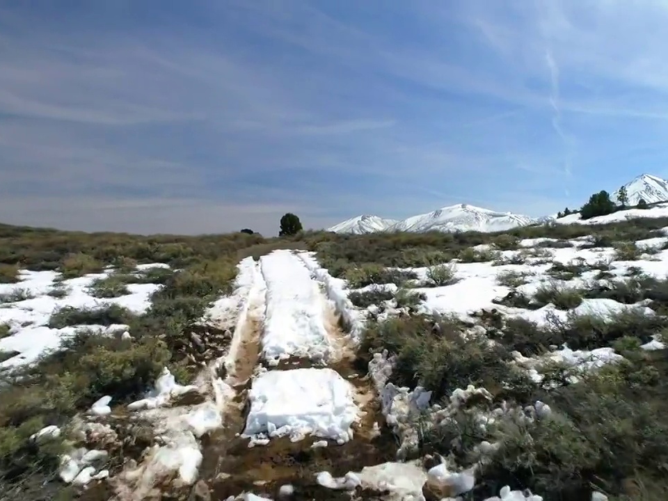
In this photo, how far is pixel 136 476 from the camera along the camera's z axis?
183 inches

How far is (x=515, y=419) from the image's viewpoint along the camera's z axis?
4263 mm

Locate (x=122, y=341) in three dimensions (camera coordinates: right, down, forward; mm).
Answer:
(-3633, 1580, 7699)

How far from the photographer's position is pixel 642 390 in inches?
165

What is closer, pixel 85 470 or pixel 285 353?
pixel 85 470

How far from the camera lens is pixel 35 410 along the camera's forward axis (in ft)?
17.4

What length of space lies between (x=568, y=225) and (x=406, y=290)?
18.8 m

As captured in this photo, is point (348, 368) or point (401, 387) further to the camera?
point (348, 368)

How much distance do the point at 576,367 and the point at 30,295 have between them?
12.5 metres

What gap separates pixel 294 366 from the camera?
23.6 ft

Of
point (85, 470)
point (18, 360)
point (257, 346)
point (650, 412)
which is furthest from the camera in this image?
point (257, 346)

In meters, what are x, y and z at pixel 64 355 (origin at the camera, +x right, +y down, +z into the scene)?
(-4.34, 1.71, 7.29)

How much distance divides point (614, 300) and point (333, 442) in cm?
580

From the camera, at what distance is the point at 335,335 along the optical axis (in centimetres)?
885

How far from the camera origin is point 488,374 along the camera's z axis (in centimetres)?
533

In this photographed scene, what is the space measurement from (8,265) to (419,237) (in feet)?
59.2

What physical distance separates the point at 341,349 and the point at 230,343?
2.23m

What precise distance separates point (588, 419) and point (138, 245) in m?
23.4

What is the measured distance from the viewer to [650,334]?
18.2ft

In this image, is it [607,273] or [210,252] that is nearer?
[607,273]

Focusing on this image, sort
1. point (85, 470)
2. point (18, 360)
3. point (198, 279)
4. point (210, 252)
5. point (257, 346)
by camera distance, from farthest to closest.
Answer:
point (210, 252), point (198, 279), point (257, 346), point (18, 360), point (85, 470)

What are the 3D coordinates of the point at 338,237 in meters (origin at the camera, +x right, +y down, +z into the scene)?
(0.43, -0.97, 32.35)

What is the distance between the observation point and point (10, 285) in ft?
42.7
